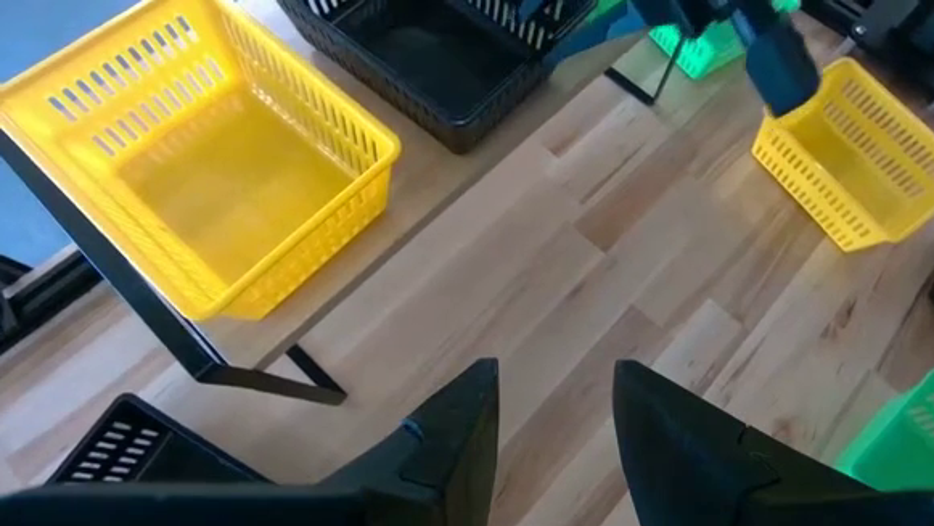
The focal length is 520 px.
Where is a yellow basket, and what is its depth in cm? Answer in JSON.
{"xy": [204, 145], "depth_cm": 29.6}
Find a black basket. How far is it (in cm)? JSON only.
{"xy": [441, 53], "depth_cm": 33.5}
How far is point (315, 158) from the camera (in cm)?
30.0
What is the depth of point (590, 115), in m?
0.497
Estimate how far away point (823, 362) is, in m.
0.427
